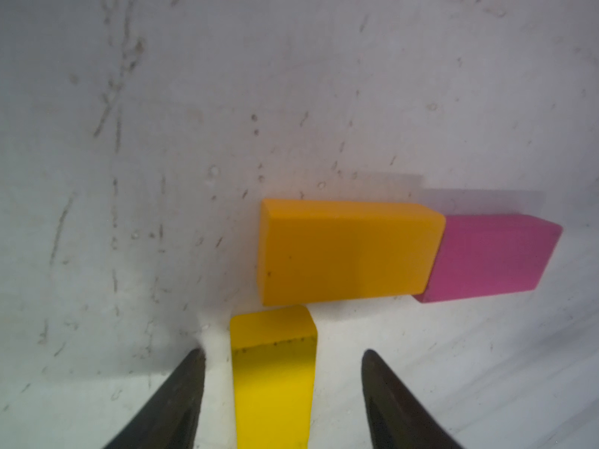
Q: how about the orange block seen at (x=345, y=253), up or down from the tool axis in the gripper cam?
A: Up.
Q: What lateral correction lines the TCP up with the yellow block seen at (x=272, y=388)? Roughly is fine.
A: Left by 5 millimetres.
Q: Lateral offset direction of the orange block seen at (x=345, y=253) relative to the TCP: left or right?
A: Right.
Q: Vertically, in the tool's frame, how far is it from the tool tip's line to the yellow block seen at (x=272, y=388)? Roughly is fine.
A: Down by 1 millimetre.
